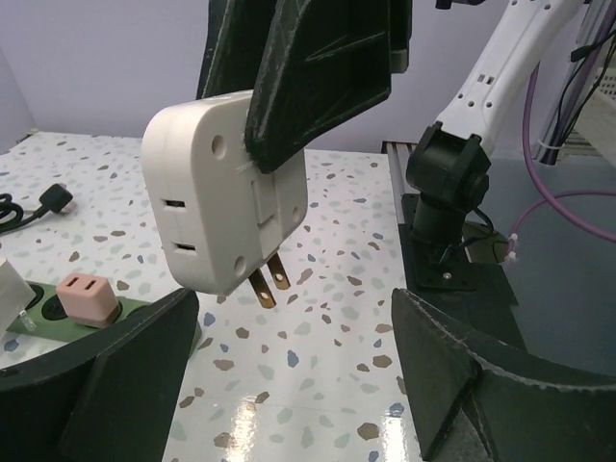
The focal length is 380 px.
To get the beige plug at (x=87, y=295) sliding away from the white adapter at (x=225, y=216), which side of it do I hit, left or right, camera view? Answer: Right
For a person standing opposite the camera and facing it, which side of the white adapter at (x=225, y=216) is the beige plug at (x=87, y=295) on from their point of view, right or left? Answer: Right
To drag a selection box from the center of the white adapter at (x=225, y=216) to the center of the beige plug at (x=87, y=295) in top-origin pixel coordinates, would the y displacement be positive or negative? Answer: Positive
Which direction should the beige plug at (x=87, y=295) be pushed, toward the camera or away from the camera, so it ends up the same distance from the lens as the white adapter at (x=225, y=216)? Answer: Toward the camera
